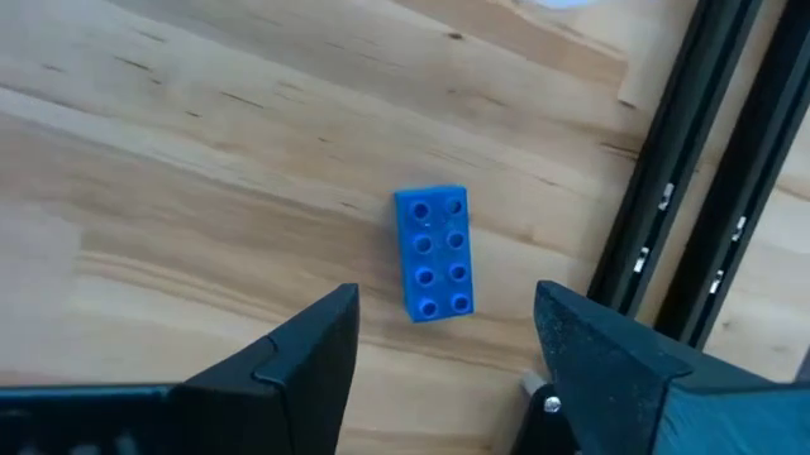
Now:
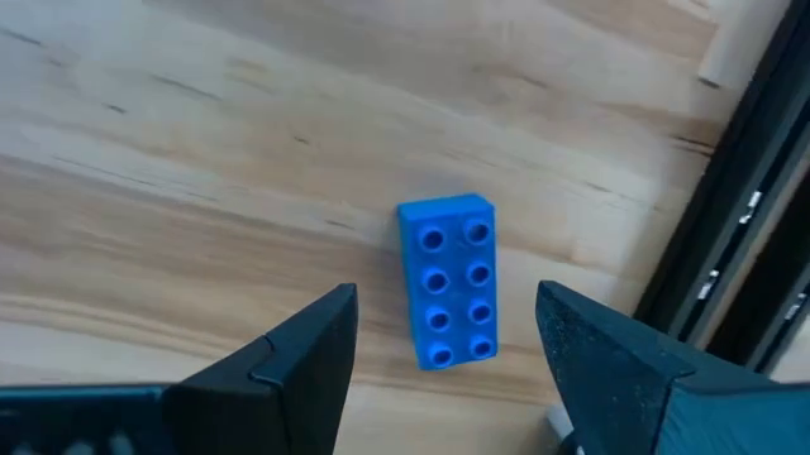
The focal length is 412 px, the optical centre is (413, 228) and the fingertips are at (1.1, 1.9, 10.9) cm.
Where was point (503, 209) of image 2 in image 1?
[474, 196]
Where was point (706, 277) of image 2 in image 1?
[638, 253]
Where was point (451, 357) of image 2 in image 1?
[436, 309]
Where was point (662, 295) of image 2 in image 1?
[607, 270]
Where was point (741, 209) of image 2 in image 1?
[658, 197]
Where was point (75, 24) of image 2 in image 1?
[172, 56]
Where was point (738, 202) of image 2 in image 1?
[656, 192]
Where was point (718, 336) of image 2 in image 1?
[661, 312]
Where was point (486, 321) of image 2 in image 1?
[463, 278]
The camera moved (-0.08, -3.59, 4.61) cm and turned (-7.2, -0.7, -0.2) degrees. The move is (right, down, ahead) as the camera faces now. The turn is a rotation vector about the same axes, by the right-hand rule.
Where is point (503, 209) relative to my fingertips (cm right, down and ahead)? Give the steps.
In image 1: (474, 196)
Lens distortion: small
With the camera's turn undone = (474, 196) rotated by (7.2, 0.7, 0.2) degrees = (481, 143)
Shift in y = 143 - 209 = -66 px
Pixels from centre = 143 - 228 = -85 px
Depth = (focal length * move down - pixels from centre * move ahead) / shift = (412 * (-3.59) - (-85) * 4.61) / (-66) = (-1479.08 - (-391.85)) / (-66) = -1087.23 / (-66) = 16.5 cm
Right of the camera = (x - centre x) * depth / focal length = (503 - 413) * 16.5 / 412 = 3.6 cm
Down from the camera = (y - centre y) * depth / focal length = (209 - 228) * 16.5 / 412 = -0.8 cm
Offset = (right, down, depth) - fingertips = (3.6, -0.8, 16.5) - (1.1, 1.9, 10.9) = (2.5, -2.7, 5.6) cm
Between the fingers? no
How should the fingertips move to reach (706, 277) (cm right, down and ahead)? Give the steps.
In image 1: (638, 253)
Lens distortion: small
With the camera's turn undone = (638, 253) rotated by (7.2, 0.7, 0.2) degrees = (645, 202)
Shift in y = 202 - 277 = -75 px
Pixels from centre = 202 - 228 = -26 px
Depth = (focal length * move down - pixels from centre * move ahead) / shift = (412 * (-3.59) - (-26) * 4.61) / (-75) = (-1479.08 - (-119.86)) / (-75) = -1359.22 / (-75) = 18.1 cm
Right of the camera ~ 13.1 cm
Down from the camera ~ 2.2 cm
Offset = (right, down, depth) - fingertips = (13.1, 2.2, 18.1) - (1.1, 1.9, 10.9) = (12.0, 0.3, 7.2) cm
Between the fingers? no
